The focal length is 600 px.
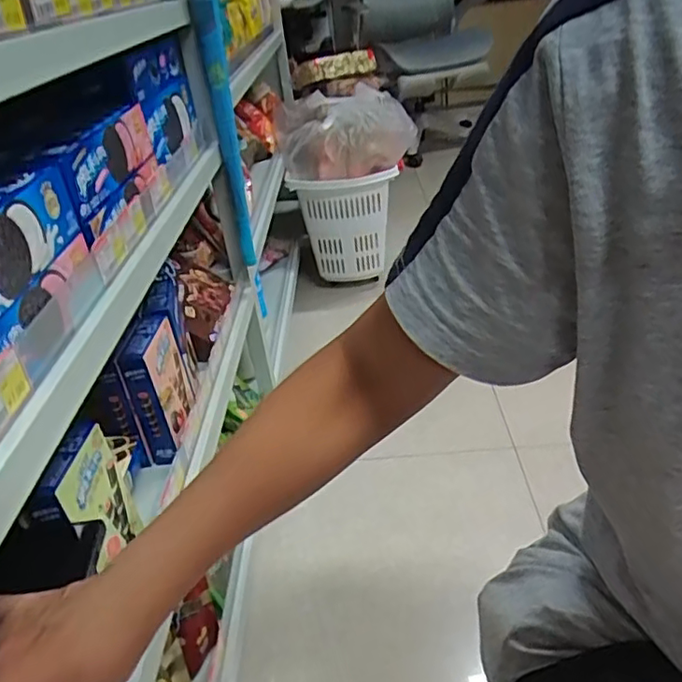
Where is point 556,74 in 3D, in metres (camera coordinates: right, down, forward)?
(0.080, -0.100, 0.224)

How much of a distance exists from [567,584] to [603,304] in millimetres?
226

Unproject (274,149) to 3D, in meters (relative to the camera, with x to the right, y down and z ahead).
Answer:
(-0.179, -0.514, 1.607)

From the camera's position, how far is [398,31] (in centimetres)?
245.0

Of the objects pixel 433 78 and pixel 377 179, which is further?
pixel 433 78

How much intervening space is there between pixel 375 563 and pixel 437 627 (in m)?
0.146

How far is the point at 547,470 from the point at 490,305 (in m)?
1.032

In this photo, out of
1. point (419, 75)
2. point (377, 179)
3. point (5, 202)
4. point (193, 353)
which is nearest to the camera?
point (5, 202)

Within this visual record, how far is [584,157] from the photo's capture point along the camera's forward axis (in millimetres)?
228

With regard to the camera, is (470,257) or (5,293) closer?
(470,257)

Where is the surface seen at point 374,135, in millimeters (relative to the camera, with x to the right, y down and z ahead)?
(85, -526, 1541)

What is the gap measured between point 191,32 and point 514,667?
2.502 feet

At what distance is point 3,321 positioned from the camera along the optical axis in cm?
37.9

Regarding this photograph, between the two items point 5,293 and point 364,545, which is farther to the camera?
point 364,545

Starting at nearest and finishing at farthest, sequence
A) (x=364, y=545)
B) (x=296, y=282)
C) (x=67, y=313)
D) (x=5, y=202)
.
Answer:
1. (x=5, y=202)
2. (x=67, y=313)
3. (x=364, y=545)
4. (x=296, y=282)

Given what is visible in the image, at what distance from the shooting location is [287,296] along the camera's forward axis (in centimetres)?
176.3

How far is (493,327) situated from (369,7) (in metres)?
2.514

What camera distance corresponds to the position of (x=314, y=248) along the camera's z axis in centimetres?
175.2

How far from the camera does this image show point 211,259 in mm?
1074

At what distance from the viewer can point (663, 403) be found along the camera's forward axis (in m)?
0.256

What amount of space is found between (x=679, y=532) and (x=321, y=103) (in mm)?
1482

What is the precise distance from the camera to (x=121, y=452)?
64.6 cm

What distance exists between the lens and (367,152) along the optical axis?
1.556m
